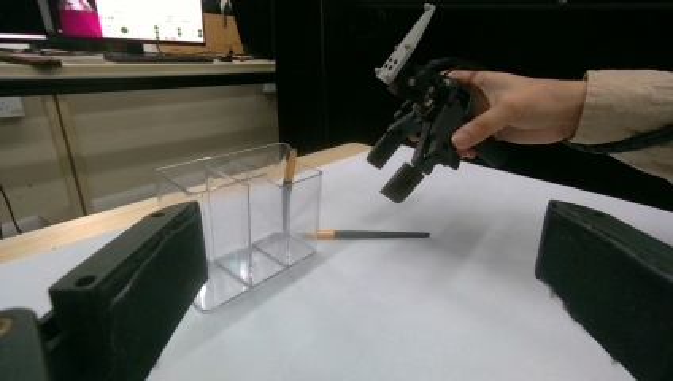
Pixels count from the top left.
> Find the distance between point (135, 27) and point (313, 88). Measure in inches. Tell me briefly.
Roughly 32.9 inches.
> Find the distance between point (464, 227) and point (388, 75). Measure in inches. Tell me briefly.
Roughly 8.2 inches.
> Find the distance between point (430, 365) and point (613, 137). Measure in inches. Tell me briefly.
Roughly 9.8 inches.
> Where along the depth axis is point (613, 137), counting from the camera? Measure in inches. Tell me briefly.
Somewhere near 11.6 inches.
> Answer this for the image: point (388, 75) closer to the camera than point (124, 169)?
yes
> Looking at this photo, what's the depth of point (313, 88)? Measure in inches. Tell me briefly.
Roughly 61.1 inches from the viewpoint.
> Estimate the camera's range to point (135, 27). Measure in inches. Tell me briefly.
It's roughly 60.0 inches from the lens.
